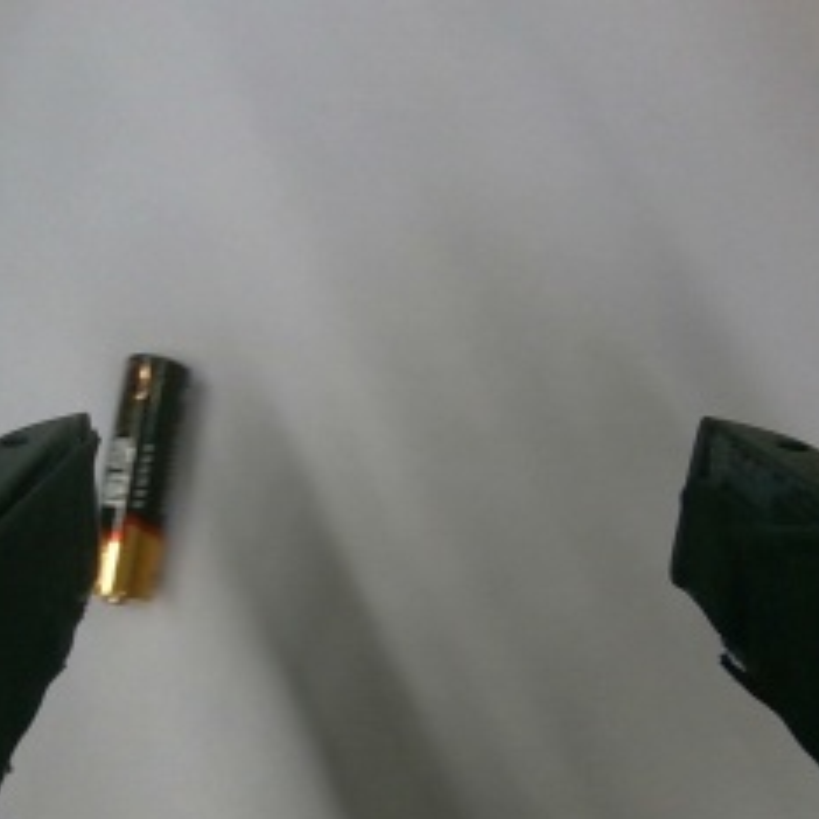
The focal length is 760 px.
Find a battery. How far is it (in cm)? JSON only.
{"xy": [138, 477], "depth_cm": 15.1}
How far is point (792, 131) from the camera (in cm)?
18.7
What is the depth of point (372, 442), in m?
0.168
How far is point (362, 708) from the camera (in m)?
0.156
